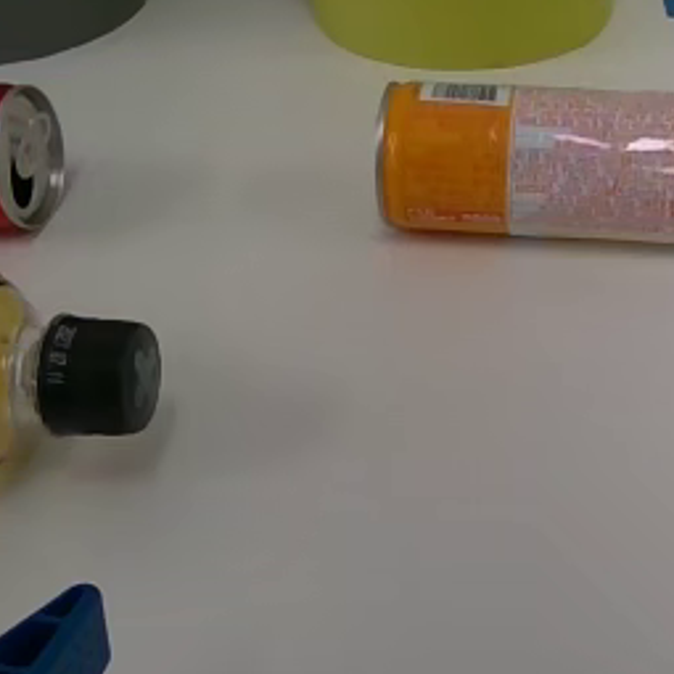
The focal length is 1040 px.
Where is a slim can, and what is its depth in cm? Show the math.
Position in the image: (429, 157)
Edge pixels: (570, 235), (578, 90)
Size in pixels = sqrt((578 - 570)^2 + (235 - 90)^2) = 145 px
Actual size ≈ 5.0 cm
Distance = focal length * actual size / size in pixels = 1040 * 5.0 / 145 = 35.9 cm
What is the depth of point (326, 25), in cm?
51.8
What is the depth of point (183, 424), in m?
0.30
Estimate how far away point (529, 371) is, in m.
0.32
